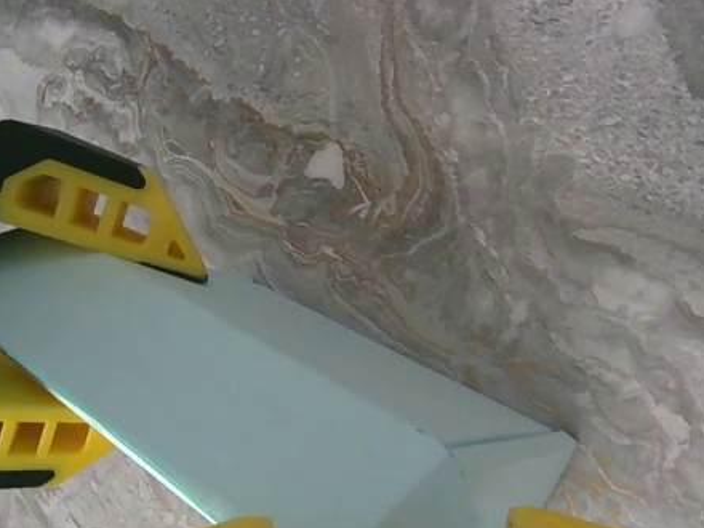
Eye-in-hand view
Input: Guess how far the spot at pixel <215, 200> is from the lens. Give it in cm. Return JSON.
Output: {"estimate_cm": 30.3}
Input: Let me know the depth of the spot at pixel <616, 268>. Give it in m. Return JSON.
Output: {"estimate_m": 0.202}
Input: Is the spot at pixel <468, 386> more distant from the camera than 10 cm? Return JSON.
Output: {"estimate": true}
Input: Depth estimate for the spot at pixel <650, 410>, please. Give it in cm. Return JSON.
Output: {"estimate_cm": 19.0}
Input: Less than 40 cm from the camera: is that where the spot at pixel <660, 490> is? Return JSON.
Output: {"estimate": true}
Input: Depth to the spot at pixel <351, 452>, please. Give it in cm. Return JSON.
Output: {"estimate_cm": 11.5}
